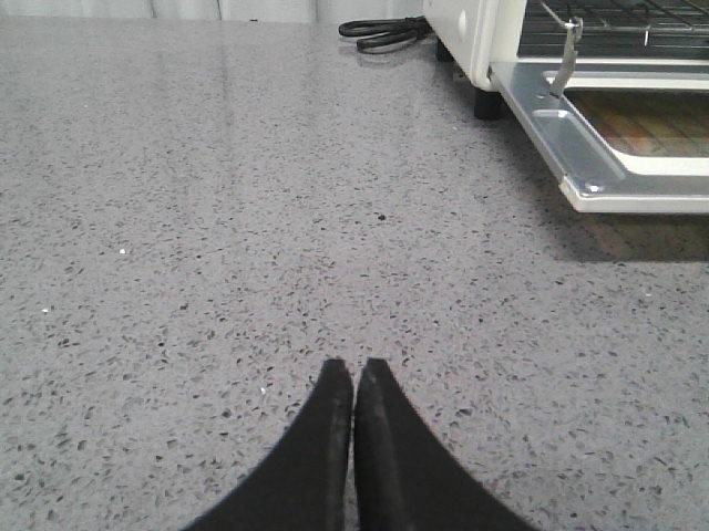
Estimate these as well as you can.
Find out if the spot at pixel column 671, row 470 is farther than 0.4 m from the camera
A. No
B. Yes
A. No
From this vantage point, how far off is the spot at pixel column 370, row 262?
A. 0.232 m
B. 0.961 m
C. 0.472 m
A. 0.232 m
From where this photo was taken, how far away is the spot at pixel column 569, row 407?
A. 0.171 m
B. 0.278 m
A. 0.171 m
